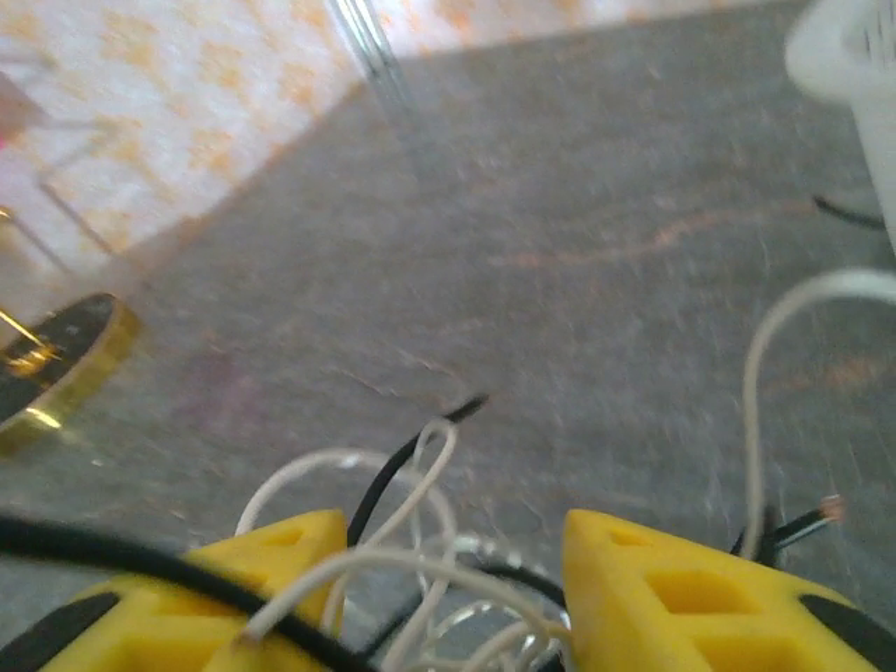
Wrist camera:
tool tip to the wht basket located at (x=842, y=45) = 0.174 m
